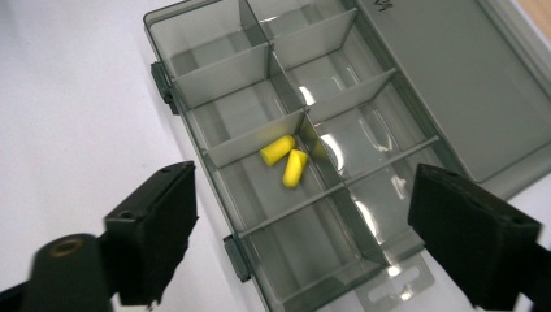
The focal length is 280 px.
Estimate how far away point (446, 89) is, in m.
0.215
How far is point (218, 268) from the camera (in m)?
0.180
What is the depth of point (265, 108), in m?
0.206
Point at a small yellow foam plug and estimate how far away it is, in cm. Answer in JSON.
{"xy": [296, 161], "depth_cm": 18.7}
